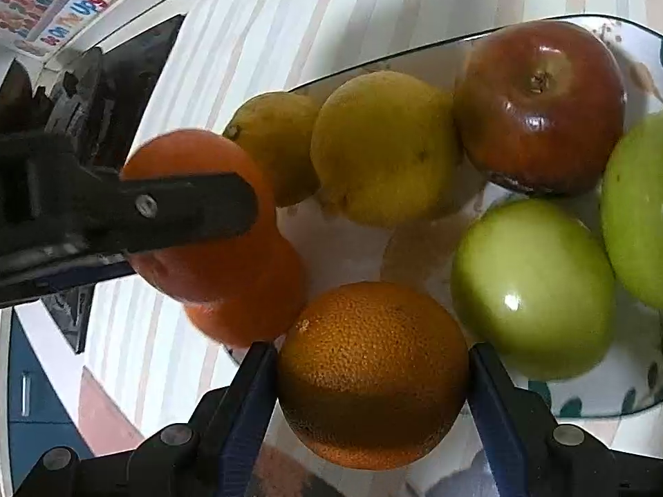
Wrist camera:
Q1. To centre the red apple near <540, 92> in a zoomed-in view, which direction should the view window pan, right or left?
A1. right

Q2. Which vertical edge of the frame is the closest one to the oval patterned plate near <659, 351>, left or right?
A2. right

Q3. Pulling a blind down over this picture from the top, which disappears first: the round brown fruit near <375, 360> or the red apple?
A3. the red apple

Q4. If the photo is trimmed a little at a time from the top, which of the red apple or the round brown fruit near <375, 360> gets cut off first?
A4. the red apple

Q5. Which way should a wrist camera swing, right or left, to re-center its view from the round brown fruit near <375, 360> to the red apple?
A5. right

